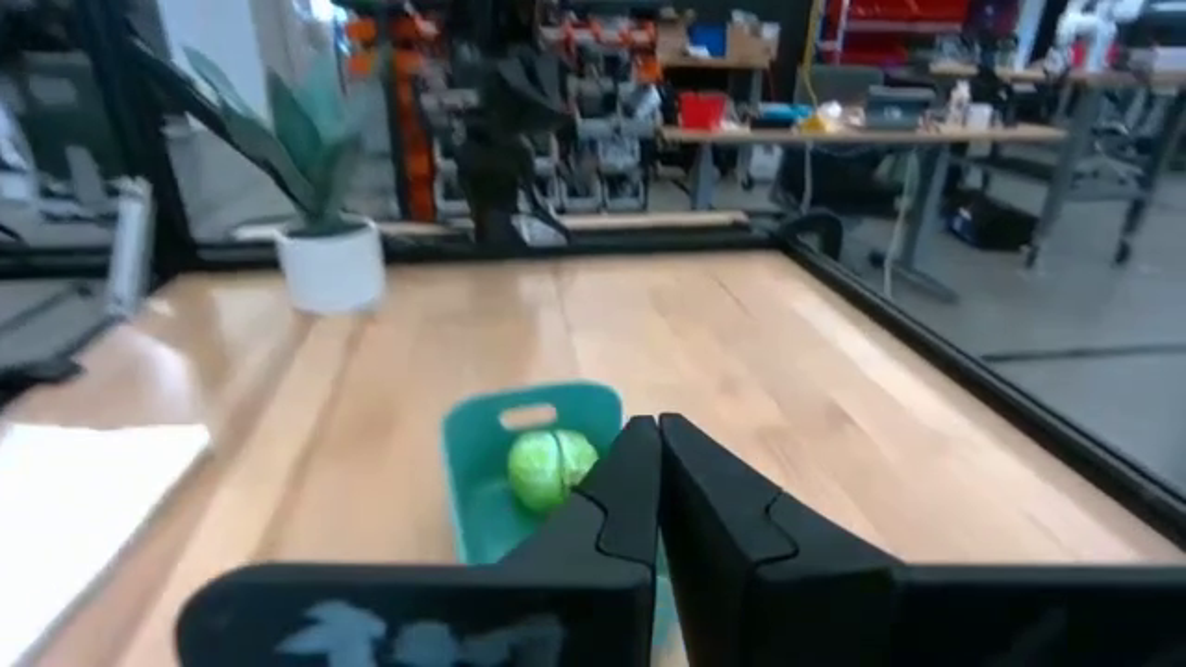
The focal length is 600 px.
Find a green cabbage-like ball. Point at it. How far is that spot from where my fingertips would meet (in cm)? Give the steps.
Where the fingertips would meet: at (654, 438), depth ~ 10.9 cm
Green cabbage-like ball: at (553, 454), depth ~ 33.5 cm
Forward = object depth - fingertip depth = 33.5 - 10.9 = 22.6 cm
Right of the fingertips ~ -3.4 cm
Down from the fingertips ~ 4.8 cm
Distance = sqrt(forward**2 + right**2 + down**2) = sqrt(22.6**2 + (-3.4)**2 + 4.8**2) = 23.4 cm
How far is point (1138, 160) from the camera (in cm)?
334.4
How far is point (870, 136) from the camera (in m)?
2.388
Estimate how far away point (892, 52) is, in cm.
367.0
